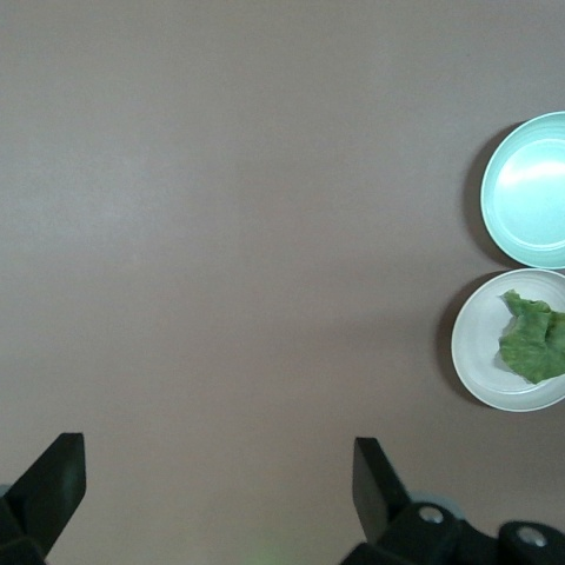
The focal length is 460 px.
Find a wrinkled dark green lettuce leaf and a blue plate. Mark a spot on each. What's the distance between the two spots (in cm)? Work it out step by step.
Wrinkled dark green lettuce leaf: pixel (544, 346), depth ≈ 60.7 cm
Blue plate: pixel (552, 179), depth ≈ 59.3 cm
Gap across the image ≈ 22.1 cm
Depth gap = 60.7 - 59.3 = 1.4 cm
Straight-line distance = sqrt(gap across the image^2 + depth gap^2) = sqrt(22.1^2 + 1.4^2) = 22.1 cm
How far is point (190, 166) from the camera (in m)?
0.602
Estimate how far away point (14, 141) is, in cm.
60.0
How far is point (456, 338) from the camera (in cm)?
61.4
